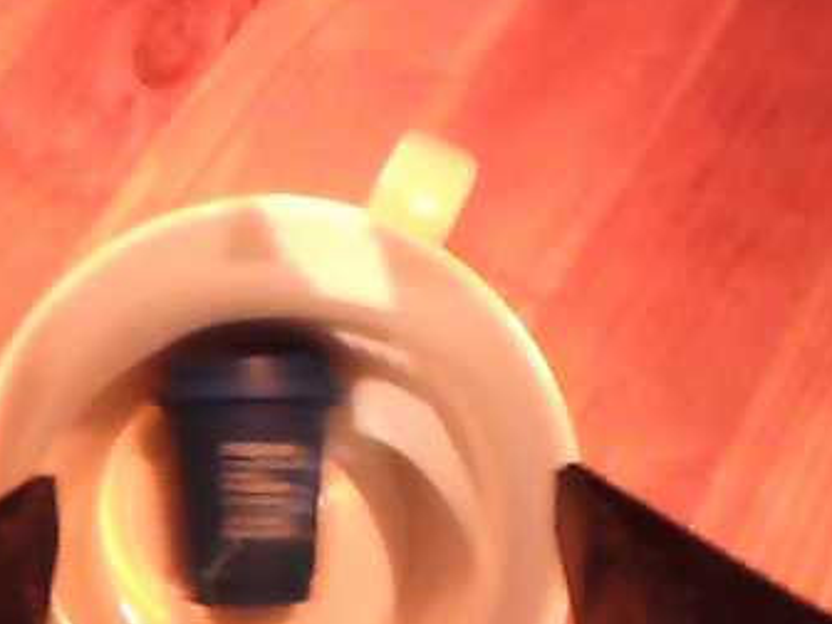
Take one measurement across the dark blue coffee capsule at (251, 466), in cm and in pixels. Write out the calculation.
Actual size ≈ 2.7 cm
Endpoints: (171, 471), (321, 463)
Apparent size = √((321 - 171)² + (471 - 463)²) = 150 px
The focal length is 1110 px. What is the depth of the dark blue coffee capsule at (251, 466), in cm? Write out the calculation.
Depth = focal length × actual size / apparent size = 1110 × 2.7 / 150 = 20.0 cm
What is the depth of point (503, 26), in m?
0.267
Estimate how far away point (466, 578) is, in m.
0.180
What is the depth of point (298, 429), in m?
0.197
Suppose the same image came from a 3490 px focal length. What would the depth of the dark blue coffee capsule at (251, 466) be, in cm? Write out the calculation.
Depth = focal length × actual size / apparent size = 3490 × 2.7 / 150 = 62.8 cm
